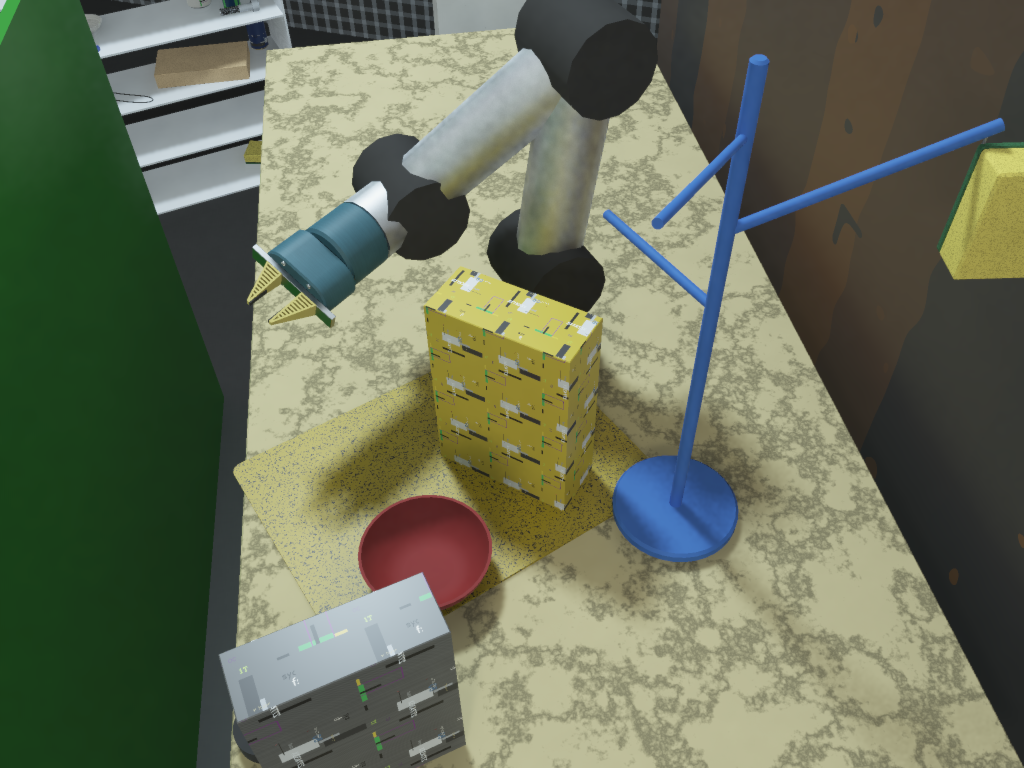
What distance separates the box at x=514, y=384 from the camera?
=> 0.879 m
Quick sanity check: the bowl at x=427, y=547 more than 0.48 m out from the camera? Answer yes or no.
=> yes
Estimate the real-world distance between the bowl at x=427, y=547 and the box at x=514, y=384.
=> 0.201 m
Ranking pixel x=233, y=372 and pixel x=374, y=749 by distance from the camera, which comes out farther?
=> pixel x=233, y=372
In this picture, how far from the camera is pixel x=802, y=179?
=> 1.224 m
